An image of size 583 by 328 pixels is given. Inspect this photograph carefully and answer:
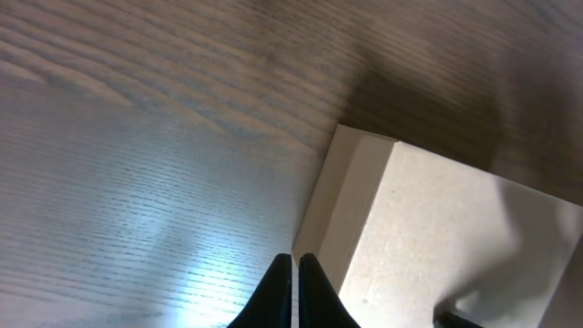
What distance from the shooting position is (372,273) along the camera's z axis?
19.2 cm

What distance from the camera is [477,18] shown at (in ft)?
0.932

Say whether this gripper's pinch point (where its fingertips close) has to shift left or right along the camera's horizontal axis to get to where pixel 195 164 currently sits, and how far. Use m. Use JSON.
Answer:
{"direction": "left", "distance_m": 0.084}

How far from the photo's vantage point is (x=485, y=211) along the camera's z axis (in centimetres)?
20.5

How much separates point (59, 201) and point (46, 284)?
7.5cm

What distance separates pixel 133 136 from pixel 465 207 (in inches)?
10.02

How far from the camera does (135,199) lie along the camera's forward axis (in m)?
0.249

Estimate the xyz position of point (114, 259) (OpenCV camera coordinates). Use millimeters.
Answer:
(-157, 83, 255)

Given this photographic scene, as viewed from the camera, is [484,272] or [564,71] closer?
[484,272]

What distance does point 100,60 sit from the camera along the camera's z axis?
0.221 metres

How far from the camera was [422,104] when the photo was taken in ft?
0.952

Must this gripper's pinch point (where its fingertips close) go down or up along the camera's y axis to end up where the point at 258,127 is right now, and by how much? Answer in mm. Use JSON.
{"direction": "up", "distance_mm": 66}

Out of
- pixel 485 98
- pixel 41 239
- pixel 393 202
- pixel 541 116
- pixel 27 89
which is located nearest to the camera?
pixel 393 202

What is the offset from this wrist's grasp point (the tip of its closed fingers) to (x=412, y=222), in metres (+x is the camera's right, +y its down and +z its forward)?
(0.077, 0.004, 0.096)

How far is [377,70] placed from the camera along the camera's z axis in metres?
0.273

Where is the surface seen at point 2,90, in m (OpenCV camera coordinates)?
(-0.210, -0.053, 0.211)

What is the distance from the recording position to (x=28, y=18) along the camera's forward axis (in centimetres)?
20.6

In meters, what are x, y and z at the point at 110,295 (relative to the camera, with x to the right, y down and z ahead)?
(-0.164, 0.117, 0.261)

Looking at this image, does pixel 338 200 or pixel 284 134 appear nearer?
pixel 338 200

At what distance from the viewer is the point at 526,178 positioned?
342mm

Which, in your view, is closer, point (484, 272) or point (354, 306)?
point (354, 306)

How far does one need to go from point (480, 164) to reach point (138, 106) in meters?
0.343

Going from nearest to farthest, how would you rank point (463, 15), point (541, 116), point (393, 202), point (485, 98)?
point (393, 202) → point (463, 15) → point (485, 98) → point (541, 116)

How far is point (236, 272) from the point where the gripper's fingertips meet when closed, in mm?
210

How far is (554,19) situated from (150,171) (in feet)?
1.389

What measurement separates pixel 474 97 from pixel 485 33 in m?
0.062

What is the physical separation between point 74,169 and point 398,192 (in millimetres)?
245
